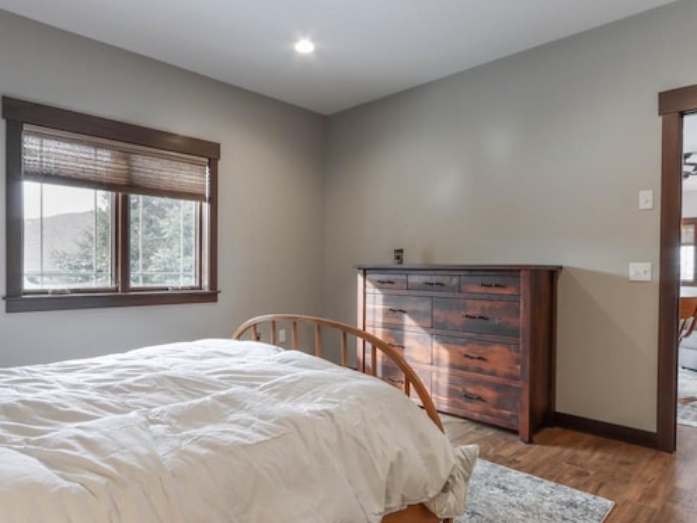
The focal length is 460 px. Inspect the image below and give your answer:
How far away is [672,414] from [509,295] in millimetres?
1129

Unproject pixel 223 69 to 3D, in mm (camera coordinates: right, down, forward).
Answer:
(-998, -1527, 3656)

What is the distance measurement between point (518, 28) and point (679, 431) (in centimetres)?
285

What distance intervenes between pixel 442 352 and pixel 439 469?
1816 millimetres

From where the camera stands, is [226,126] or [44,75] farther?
[226,126]

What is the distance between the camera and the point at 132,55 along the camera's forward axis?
336cm

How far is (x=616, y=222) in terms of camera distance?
302 cm

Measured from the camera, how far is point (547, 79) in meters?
3.32

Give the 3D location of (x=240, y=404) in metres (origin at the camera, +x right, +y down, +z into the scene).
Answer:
(-0.32, 0.42, 1.34)

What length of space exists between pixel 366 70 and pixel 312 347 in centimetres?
257

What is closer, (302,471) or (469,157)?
(302,471)

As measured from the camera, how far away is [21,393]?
1398 mm

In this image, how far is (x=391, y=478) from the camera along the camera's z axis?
1336 mm

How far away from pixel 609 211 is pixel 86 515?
10.5ft

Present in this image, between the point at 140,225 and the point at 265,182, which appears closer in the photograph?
the point at 140,225

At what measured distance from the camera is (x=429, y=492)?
1441 mm

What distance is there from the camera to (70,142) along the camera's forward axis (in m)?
3.07

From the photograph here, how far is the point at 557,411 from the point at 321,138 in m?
3.26

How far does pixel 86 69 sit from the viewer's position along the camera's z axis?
3.13 m

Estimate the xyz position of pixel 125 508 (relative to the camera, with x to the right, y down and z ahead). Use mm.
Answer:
(-434, 480, 866)

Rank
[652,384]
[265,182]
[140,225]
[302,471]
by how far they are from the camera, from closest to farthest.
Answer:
[302,471] < [652,384] < [140,225] < [265,182]

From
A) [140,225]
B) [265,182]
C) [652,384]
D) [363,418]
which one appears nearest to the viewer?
[363,418]

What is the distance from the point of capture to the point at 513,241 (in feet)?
11.4
